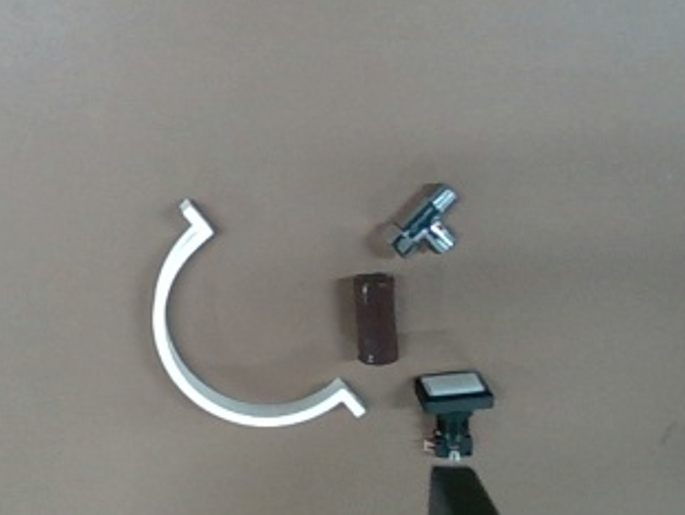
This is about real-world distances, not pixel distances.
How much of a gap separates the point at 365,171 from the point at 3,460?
0.34 m

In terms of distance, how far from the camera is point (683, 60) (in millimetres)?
643

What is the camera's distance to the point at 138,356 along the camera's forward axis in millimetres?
622

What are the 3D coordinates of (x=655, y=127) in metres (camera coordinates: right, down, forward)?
(0.225, -0.096, 0.651)

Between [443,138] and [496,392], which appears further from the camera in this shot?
[496,392]

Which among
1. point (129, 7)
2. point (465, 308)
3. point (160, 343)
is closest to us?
point (129, 7)

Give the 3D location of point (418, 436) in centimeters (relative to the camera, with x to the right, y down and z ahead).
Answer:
(5.5, 13.4, 67.3)

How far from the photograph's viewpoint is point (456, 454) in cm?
66.2

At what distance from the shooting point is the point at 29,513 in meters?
0.64

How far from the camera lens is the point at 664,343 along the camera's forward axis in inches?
27.20

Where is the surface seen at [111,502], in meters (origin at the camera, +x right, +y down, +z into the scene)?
(-0.175, 0.185, 0.644)

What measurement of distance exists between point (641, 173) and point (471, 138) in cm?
13.1

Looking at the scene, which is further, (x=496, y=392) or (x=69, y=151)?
(x=496, y=392)

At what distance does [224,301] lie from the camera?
24.56 inches

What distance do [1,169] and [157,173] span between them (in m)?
0.11

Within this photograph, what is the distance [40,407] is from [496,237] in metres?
0.36

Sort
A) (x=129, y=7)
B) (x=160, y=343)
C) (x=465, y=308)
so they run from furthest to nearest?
(x=465, y=308) → (x=160, y=343) → (x=129, y=7)

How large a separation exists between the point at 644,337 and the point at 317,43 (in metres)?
0.33

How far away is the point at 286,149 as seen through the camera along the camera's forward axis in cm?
60.7

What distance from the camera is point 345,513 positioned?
678 mm

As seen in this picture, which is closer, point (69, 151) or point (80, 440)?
point (69, 151)

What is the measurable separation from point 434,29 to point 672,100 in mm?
185

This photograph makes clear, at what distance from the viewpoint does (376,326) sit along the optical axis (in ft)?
2.04
